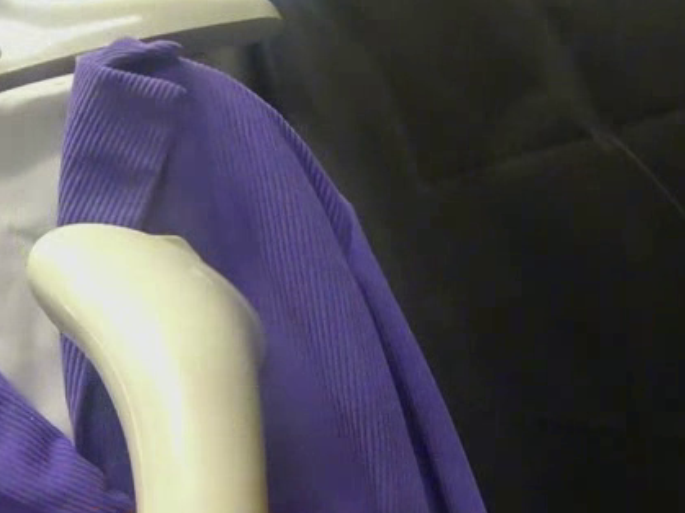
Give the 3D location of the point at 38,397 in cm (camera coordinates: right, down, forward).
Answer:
(-12.3, 6.8, 18.8)

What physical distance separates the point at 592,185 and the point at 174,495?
0.59m

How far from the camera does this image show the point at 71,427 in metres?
0.18

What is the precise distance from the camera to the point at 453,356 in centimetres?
79.0

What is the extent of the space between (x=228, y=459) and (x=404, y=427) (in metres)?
0.13

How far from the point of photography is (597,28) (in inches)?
19.59

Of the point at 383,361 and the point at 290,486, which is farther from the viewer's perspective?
the point at 383,361

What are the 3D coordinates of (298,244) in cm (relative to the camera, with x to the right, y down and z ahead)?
(-1.9, -0.6, 22.9)

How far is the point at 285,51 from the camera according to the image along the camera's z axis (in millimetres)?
1021

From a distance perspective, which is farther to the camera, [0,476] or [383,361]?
[383,361]

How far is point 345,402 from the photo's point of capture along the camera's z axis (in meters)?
0.22

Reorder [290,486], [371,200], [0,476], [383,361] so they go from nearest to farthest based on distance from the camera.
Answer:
[0,476] → [290,486] → [383,361] → [371,200]

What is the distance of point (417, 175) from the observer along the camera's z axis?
800 mm

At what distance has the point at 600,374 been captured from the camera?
23.19 inches

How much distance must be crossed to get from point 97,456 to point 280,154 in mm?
168

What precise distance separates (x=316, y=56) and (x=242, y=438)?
963 millimetres

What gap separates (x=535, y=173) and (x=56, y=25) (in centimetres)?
55.3

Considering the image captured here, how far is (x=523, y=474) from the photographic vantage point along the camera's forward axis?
2.239ft

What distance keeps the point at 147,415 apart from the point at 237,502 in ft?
0.10

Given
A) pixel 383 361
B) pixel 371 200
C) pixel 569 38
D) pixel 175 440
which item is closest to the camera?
pixel 175 440

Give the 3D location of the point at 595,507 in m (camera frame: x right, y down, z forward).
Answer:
(0.368, 0.361, 0.587)

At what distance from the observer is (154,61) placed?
22.2 cm
